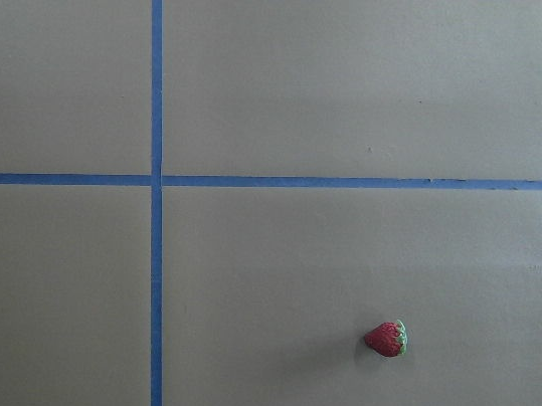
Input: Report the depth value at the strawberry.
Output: 41.7 cm.
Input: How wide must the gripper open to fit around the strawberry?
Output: 3.7 cm.
